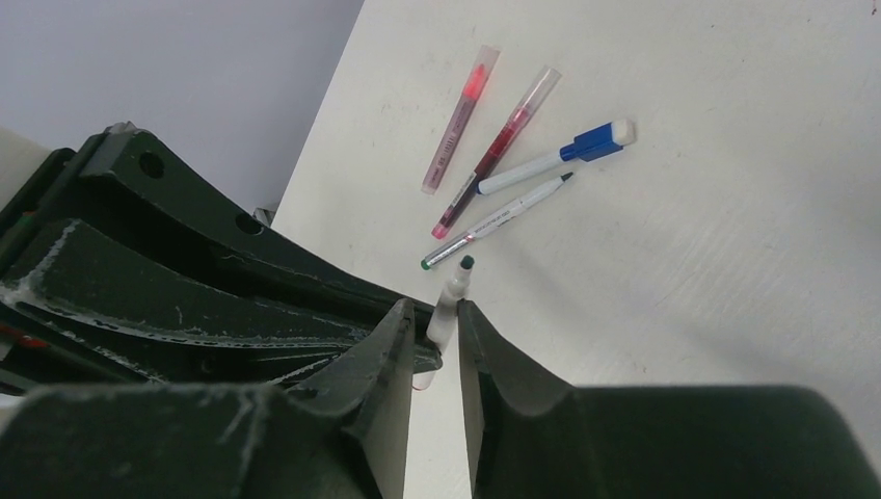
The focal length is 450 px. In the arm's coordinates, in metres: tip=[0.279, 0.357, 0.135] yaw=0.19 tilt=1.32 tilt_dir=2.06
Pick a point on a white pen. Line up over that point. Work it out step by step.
White pen: at (484, 228)
Where the gripper would land: (620, 335)
Error right in the image ≈ -0.086 m
Error up in the image ≈ 0.080 m
Image right, in the arm's axes = (cos(yaw), sin(yaw)) = (cos(0.19), sin(0.19)) = (0.982, 0.189)
Image up, in the arm's axes = (-sin(yaw), cos(yaw)) = (-0.189, 0.982)
Move = error right × image right + error up × image up = -0.086 × (0.982, 0.189) + 0.080 × (-0.189, 0.982) = (-0.100, 0.062) m
New position = tip + move = (0.279, 0.357) + (-0.100, 0.062) = (0.179, 0.419) m
Distance to move = √((-0.100)² + 0.062²) = 0.118 m
Lined up to begin with (within 0.02 m)? 0.118 ≥ 0.02, so no
